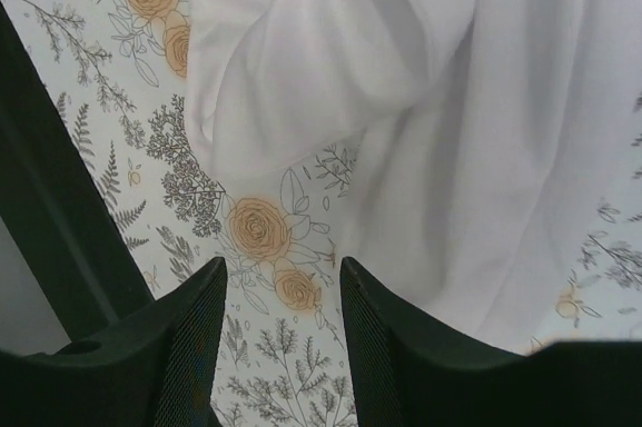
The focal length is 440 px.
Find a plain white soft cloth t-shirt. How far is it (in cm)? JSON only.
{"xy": [465, 107], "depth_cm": 17.3}
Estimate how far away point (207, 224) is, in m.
0.27
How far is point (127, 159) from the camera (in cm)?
27.8
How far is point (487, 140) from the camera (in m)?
0.17
